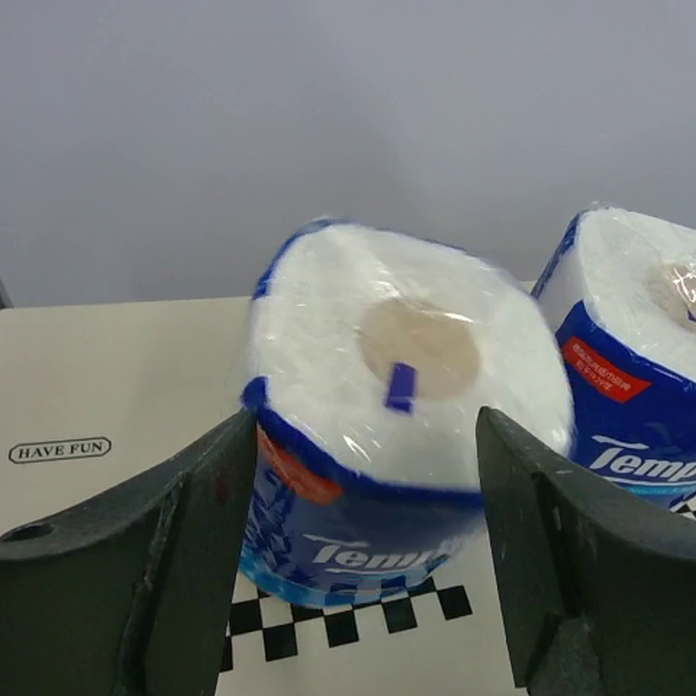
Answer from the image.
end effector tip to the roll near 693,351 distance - 12.7 cm.
